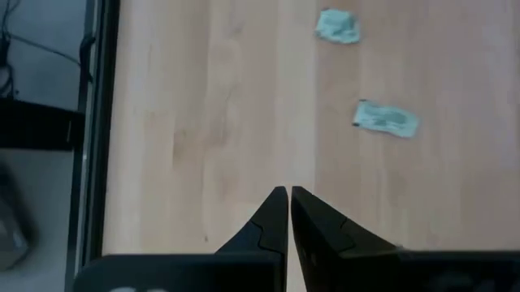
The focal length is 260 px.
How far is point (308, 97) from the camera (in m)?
0.302
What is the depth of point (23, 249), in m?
1.571
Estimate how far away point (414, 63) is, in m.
0.271
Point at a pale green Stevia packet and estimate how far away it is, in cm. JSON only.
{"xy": [385, 118], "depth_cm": 27.2}
